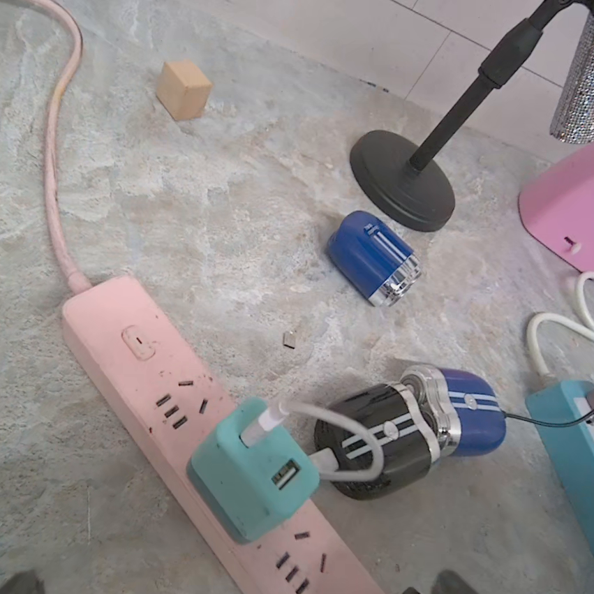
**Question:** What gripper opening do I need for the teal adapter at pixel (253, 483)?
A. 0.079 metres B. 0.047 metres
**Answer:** B

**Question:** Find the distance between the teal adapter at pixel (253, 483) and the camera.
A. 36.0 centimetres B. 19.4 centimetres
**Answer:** B

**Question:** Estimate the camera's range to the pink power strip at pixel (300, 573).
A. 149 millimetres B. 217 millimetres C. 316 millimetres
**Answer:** B

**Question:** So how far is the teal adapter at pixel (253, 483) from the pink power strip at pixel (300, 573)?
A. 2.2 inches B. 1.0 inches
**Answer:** A

